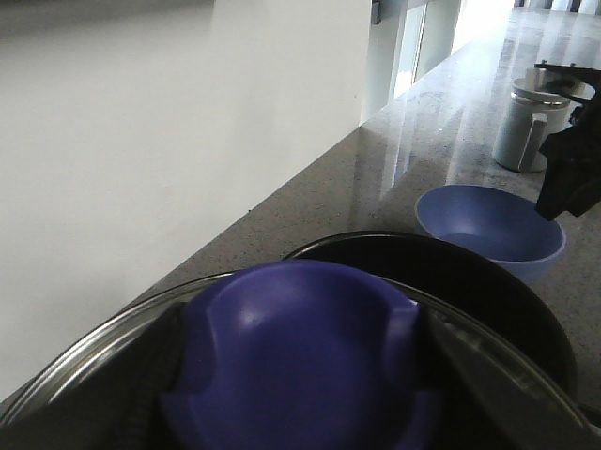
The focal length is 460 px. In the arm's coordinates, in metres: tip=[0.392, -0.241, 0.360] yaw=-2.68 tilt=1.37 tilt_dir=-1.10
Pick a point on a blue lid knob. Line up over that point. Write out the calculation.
Blue lid knob: at (296, 360)
Going straight down, the gripper lands at: (299, 337)
Gap right in the picture ≈ -0.001 m
Gap up in the picture ≈ -0.017 m
Picture right, in the arm's axes = (cos(yaw), sin(yaw)) = (cos(-2.68), sin(-2.68)) = (-0.895, -0.445)
Picture up, in the arm's axes = (-sin(yaw), cos(yaw)) = (0.445, -0.895)
Move = gap right × picture right + gap up × picture up = -0.001 × (-0.895, -0.445) + (-0.017) × (0.445, -0.895) = (-0.007, 0.016) m
New position = tip + move = (0.392, -0.241) + (-0.007, 0.016) = (0.385, -0.225) m
Length of the move = √((-0.007)² + 0.016²) = 0.017 m
Already lined up (within 0.02 m)? 0.017 < 0.02, so yes
